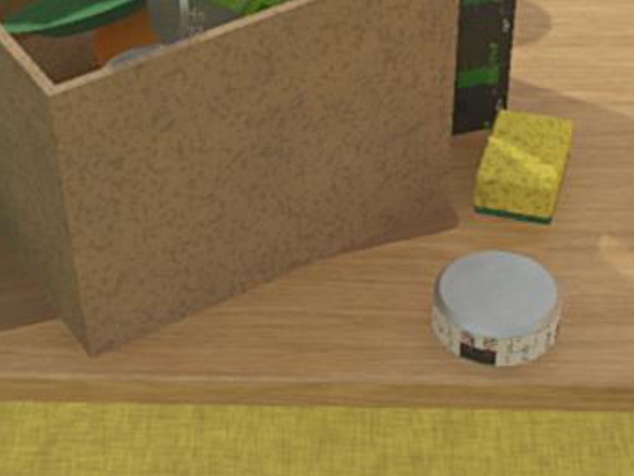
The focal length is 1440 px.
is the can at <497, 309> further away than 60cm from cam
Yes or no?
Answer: Yes.
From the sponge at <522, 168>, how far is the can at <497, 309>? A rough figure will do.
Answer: ~15cm.
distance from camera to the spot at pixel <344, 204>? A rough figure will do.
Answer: ~104cm.
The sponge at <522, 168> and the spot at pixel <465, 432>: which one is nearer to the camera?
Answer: The sponge at <522, 168>.
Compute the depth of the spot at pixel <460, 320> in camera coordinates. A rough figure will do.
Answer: ~96cm.
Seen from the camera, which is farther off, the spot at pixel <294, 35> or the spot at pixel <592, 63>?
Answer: The spot at pixel <592, 63>.
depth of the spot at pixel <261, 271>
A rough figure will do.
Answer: ~103cm.
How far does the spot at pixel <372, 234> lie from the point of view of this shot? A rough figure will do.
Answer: ~107cm.
